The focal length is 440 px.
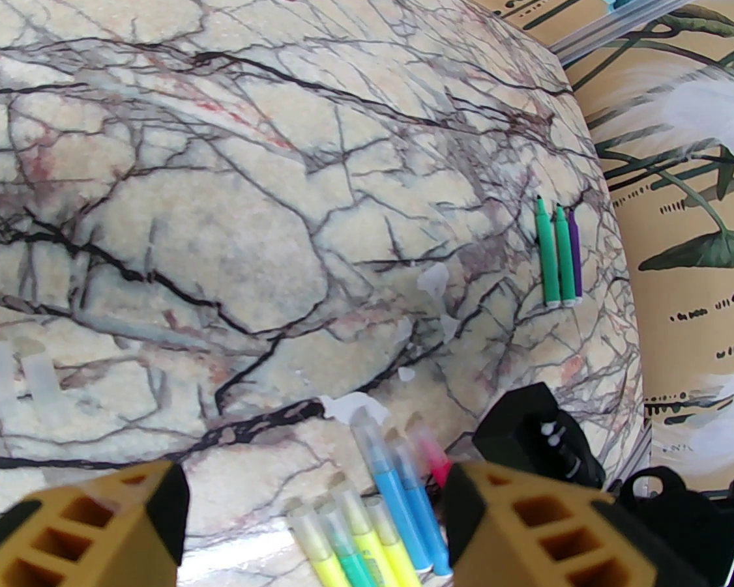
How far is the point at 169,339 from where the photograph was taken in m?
0.200

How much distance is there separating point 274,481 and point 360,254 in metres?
0.150

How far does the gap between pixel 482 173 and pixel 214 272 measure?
0.274m

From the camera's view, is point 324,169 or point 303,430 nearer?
point 303,430

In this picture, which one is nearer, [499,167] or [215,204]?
[215,204]

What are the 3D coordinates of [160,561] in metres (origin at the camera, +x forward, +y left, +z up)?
(0.068, 0.040, -0.056)

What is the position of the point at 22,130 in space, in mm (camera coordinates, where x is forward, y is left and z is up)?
(159, 178, 84)

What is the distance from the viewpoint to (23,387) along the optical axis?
0.149m

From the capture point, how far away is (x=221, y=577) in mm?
190

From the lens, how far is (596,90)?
668mm

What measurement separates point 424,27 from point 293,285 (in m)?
0.327

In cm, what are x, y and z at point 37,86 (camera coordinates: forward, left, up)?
(16.5, 17.9, 11.4)

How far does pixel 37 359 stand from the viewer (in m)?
0.156

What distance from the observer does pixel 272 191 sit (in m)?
0.250

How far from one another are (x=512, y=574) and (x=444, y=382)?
0.256 m

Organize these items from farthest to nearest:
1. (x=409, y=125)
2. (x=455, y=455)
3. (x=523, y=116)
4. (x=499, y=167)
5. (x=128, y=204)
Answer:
(x=523, y=116), (x=499, y=167), (x=409, y=125), (x=455, y=455), (x=128, y=204)

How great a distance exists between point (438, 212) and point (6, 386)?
0.314m

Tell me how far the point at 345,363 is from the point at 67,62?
0.249 meters

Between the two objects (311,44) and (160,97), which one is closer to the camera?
(160,97)

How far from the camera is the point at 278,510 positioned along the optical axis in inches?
8.59

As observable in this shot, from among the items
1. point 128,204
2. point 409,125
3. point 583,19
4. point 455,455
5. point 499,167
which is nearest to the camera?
point 128,204

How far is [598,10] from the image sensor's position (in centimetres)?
56.0

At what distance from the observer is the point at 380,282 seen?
0.947 ft
